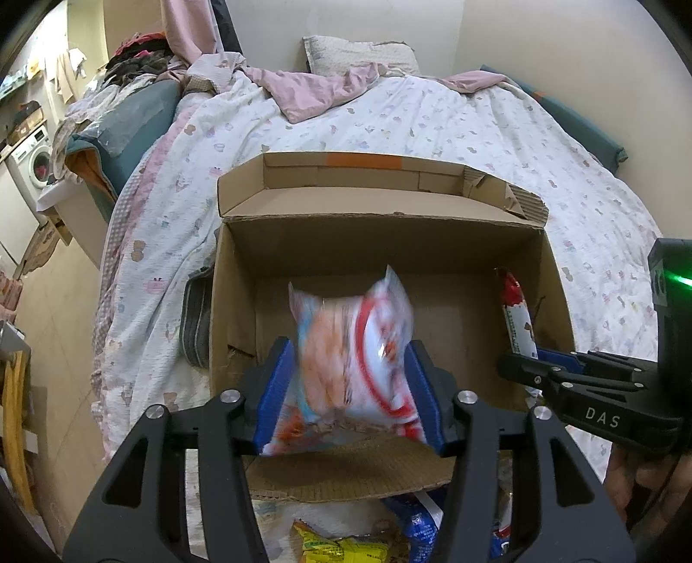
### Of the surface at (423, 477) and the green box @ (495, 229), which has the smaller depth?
I can't answer that: there isn't a green box in the photo.

### At which pixel can you see the bed, and how far away, in millimeters?
(432, 121), 582mm

### What's the distance between the surface at (466, 373) and the surface at (165, 117) (millimeters)?
My estimate is 726mm.

### How far do you reckon the surface at (208, 331) is from the surface at (535, 147) (millimeters)?
They're about 917mm apart.

